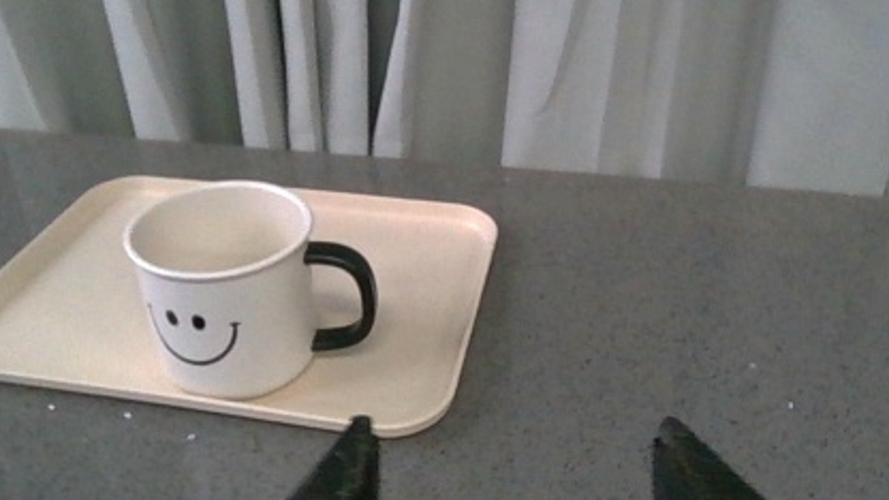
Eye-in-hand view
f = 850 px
forward distance from the fingertips along the tool axis to the mug	34 cm.
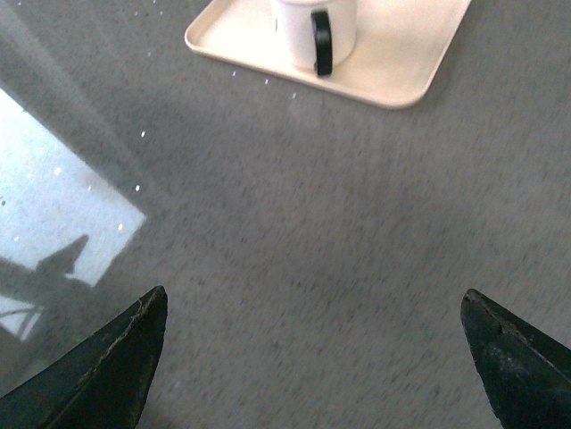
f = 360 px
forward distance from the fingertips along the tool axis to the mug	29 cm.
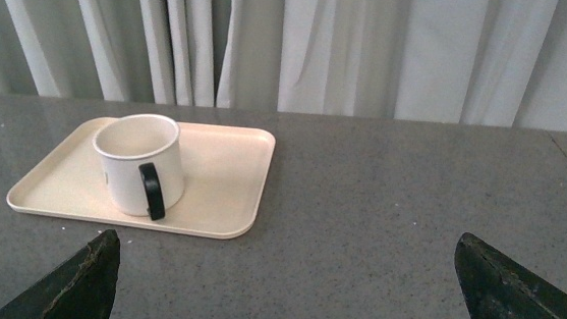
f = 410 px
forward distance from the fingertips along the tool axis to the mug	27 cm.
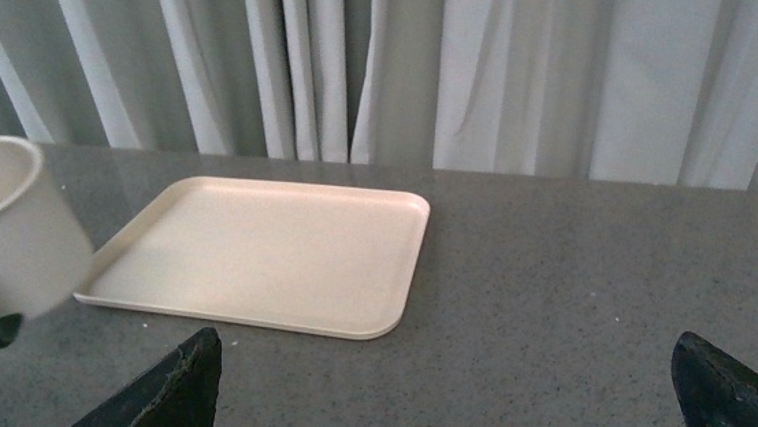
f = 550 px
forward distance from the fingertips along the tool axis to the mug	22 cm.
